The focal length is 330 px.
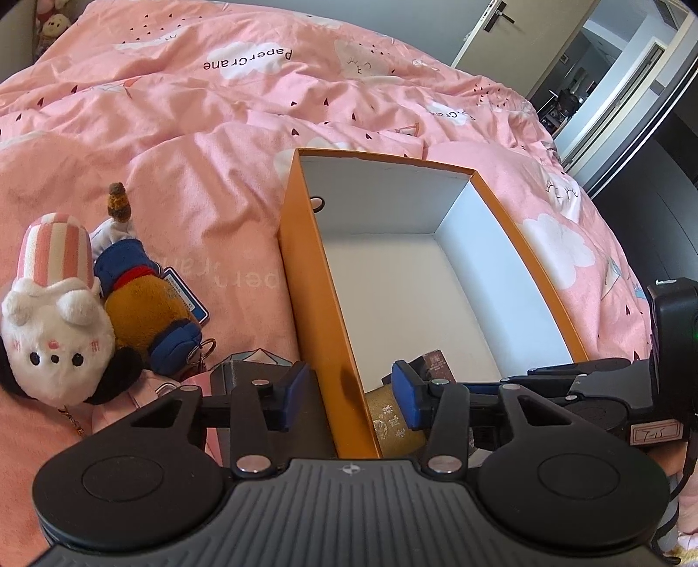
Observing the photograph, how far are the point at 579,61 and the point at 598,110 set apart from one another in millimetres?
2391

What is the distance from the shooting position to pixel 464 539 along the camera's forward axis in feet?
0.130

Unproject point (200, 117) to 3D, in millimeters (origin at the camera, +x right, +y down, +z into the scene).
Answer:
(-198, -230, 354)

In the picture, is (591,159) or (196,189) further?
(591,159)

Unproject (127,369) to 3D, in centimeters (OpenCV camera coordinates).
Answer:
(-13.5, 4.7, 16.0)

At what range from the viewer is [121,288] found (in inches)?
7.19

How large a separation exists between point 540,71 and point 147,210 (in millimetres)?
2585

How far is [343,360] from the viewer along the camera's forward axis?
179 millimetres

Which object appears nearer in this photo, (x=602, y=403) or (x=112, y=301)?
(x=602, y=403)

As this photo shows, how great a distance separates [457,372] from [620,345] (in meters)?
0.252

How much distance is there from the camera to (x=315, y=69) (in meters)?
0.519

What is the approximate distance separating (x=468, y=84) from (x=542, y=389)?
1.135 m

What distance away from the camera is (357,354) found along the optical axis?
0.304 meters

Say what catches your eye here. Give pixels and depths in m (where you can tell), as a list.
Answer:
- white cat plush (52,331)
- open door (523,39): 1.407 m
- orange-blue plush (144,300): 0.186 m
- pink duvet (217,109): 0.375 m
- orange box (305,279): 0.244 m

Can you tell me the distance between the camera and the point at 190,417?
0.076m

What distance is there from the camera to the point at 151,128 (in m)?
0.284

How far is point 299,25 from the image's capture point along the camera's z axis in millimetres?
532

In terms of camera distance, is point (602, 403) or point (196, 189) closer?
point (602, 403)
